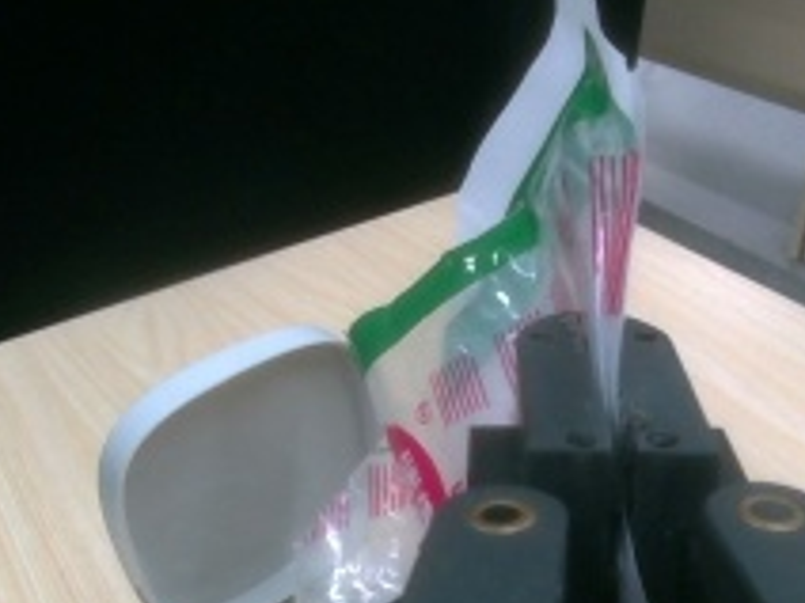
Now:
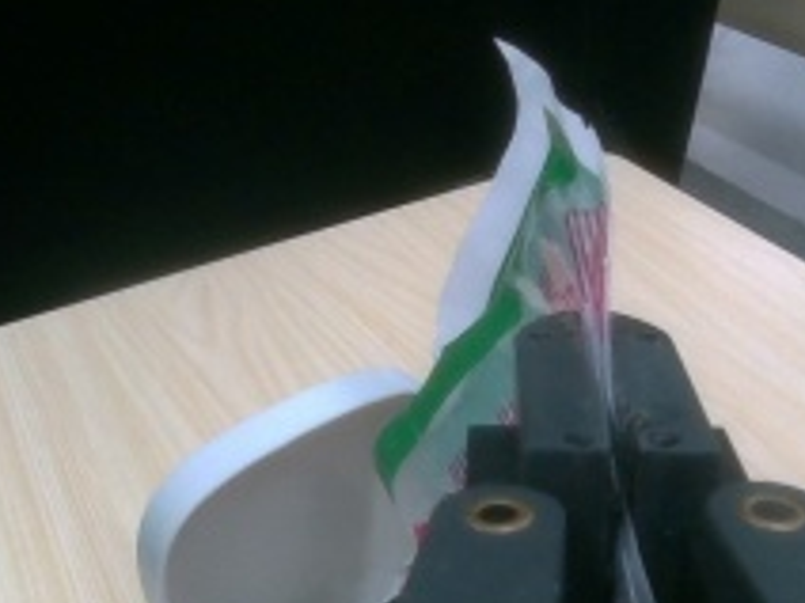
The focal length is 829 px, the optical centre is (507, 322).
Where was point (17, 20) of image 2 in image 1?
out of view
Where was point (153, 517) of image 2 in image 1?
[111, 446]
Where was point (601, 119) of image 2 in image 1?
hidden
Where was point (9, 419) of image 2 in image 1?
out of view
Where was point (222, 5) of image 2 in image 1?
[155, 54]
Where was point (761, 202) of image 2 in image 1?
[693, 226]
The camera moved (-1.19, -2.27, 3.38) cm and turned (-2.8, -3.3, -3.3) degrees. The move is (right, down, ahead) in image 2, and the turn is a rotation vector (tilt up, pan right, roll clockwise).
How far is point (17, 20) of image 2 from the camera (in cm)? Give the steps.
In image 1: out of view, so can't triangulate
Depth ≈ 68.3 cm
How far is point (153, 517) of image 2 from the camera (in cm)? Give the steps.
In image 1: (111, 446)
Lens distortion: small
With the camera's turn undone = (111, 446) rotated by (2.8, 3.3, 3.3) degrees = (165, 381)
Shift in y = 381 − 517 = -136 px
Pixels from centre = 381 − 322 = 59 px
Depth = (focal length × move down − pixels from centre × move ahead) / shift = (829 × (-2.27) − 59 × 3.38) / (-136) = (-1881.83 − 199.42) / (-136) = -2081.25 / (-136) = 15.3 cm
